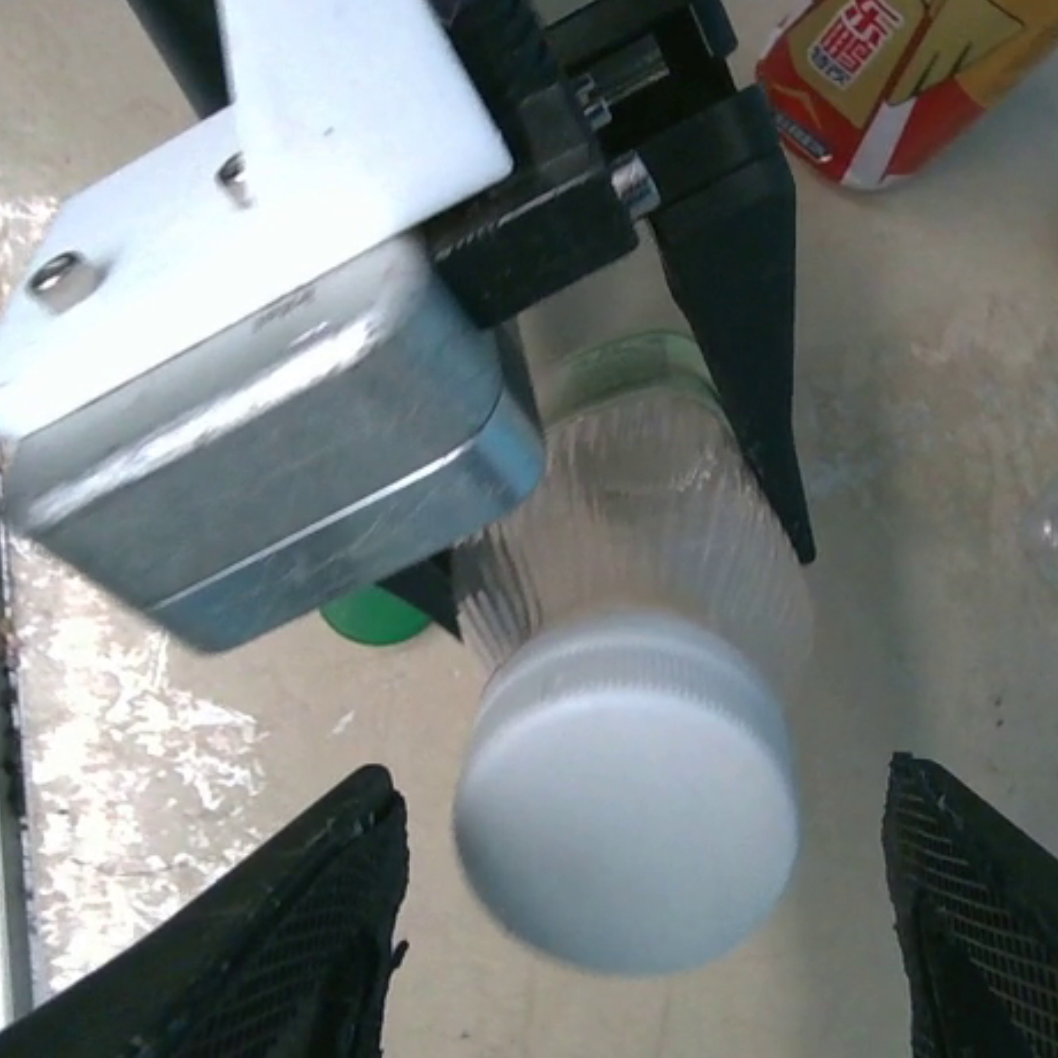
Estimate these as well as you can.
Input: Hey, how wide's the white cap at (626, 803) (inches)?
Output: 1.4 inches.
